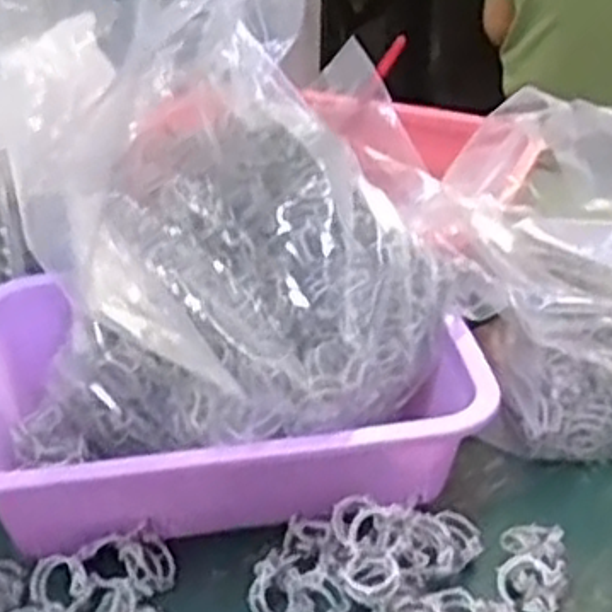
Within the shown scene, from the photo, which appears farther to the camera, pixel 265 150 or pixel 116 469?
pixel 265 150

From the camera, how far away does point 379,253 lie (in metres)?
0.531

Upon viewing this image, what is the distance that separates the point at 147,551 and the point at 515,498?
0.612 feet

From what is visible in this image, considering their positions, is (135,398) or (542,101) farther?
(542,101)

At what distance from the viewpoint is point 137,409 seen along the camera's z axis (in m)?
0.528

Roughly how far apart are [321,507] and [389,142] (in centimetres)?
34.3

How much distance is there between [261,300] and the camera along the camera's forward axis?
0.535 meters

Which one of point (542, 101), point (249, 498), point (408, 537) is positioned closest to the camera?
point (408, 537)

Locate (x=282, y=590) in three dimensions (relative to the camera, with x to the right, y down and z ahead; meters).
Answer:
(-0.011, 0.130, 0.492)

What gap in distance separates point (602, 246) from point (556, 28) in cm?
75.3

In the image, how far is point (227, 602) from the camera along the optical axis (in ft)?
1.644

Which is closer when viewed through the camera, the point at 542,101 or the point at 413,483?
the point at 413,483

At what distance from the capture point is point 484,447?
58.4 cm

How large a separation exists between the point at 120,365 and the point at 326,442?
11.0 cm

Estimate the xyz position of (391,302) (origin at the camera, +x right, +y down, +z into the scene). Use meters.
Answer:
(0.043, -0.002, 0.536)

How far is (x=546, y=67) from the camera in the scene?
4.162ft

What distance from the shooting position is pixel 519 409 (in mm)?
568

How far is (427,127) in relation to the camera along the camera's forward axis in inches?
30.15

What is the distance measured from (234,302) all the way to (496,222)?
0.174 meters

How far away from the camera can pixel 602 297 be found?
0.591m

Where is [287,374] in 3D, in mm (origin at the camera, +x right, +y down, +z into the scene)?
(-9, 32, 502)

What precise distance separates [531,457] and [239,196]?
8.47 inches

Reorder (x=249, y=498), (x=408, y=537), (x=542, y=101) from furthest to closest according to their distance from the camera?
(x=542, y=101), (x=249, y=498), (x=408, y=537)
